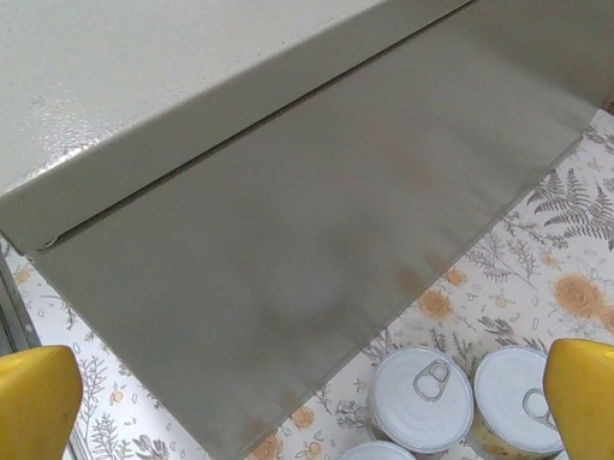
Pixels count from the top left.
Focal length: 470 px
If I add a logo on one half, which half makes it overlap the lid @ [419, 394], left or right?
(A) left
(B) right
B
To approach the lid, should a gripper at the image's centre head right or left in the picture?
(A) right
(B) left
A
